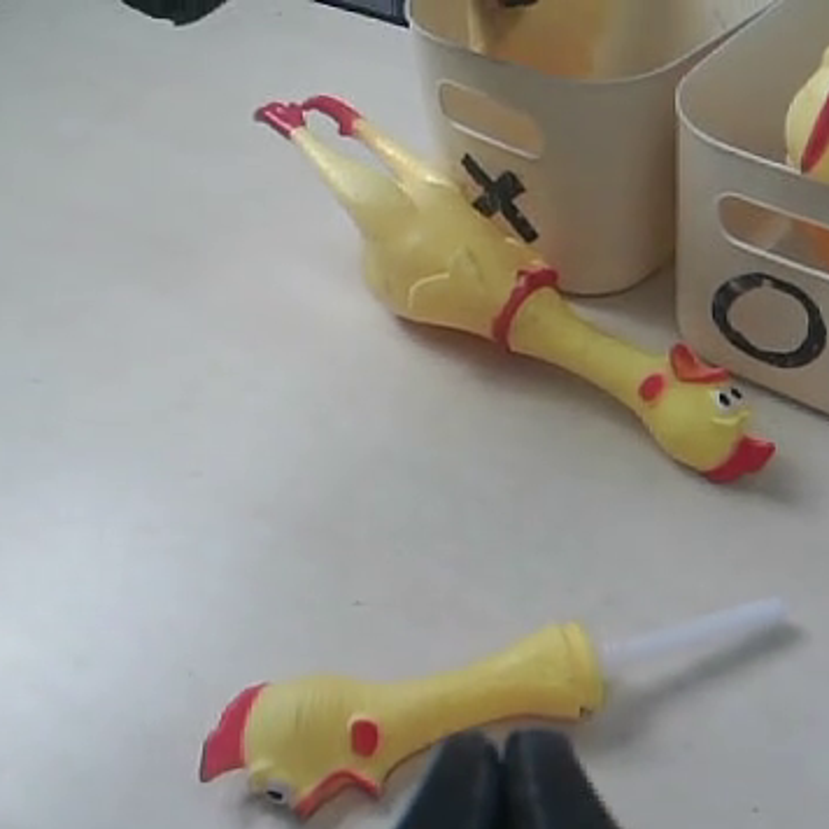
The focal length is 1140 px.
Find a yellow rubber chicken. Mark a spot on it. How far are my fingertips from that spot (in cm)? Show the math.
Where the fingertips would meet: at (496, 814), depth ≈ 12.0 cm
Yellow rubber chicken: at (445, 268), depth ≈ 61.8 cm
Forward = object depth - fingertip depth = 61.8 - 12.0 = 49.8 cm
Right of the fingertips ≈ -2.9 cm
Down from the fingertips ≈ -16.2 cm
Total distance = sqrt(forward^2 + right^2 + down^2) = sqrt(49.8^2 + (-2.9)^2 + (-16.2)^2) = 52.4 cm
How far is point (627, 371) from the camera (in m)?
0.594
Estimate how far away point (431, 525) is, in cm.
57.8
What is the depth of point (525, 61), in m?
0.693
